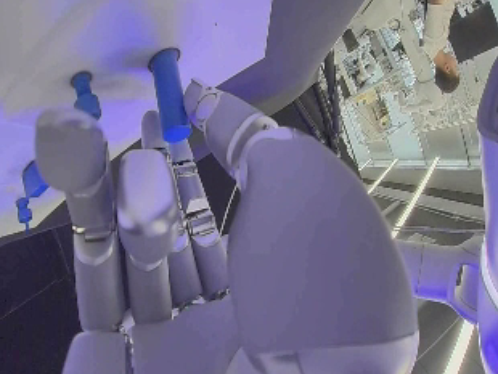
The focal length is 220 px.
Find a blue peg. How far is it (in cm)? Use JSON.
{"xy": [167, 95], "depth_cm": 11.4}
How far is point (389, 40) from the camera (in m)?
2.472
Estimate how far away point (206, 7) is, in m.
0.112
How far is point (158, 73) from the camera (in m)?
0.114
